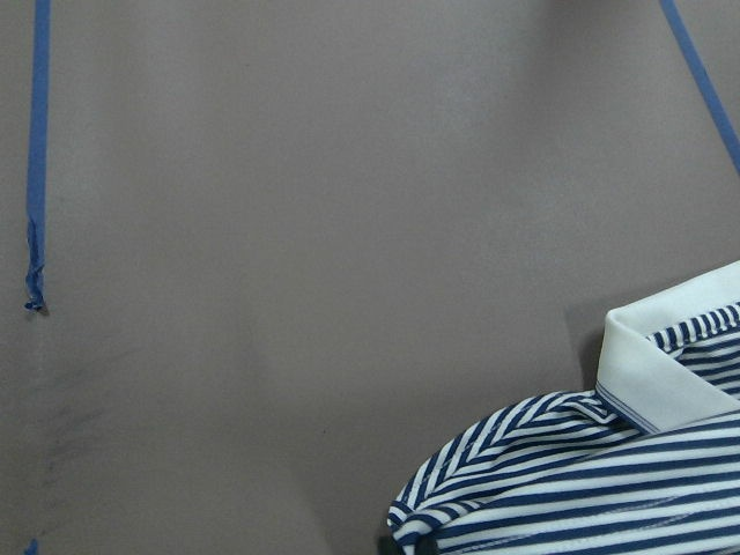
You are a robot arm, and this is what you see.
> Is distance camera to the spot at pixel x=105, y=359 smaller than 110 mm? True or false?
false
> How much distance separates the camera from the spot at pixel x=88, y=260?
~281 mm
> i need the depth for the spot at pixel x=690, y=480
~239 mm
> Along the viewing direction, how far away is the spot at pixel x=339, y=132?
~312 mm
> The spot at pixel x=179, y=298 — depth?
~275 mm
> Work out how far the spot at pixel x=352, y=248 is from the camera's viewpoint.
~289 mm
